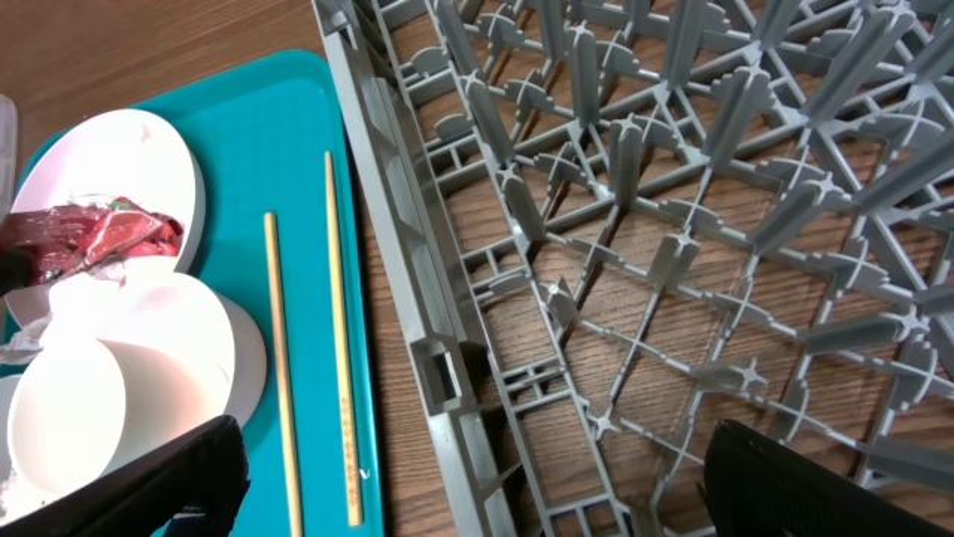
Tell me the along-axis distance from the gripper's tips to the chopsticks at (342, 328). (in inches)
That'd be 7.3 inches.

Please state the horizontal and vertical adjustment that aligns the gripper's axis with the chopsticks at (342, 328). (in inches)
You'd move 3.3 inches left and 3.5 inches down.

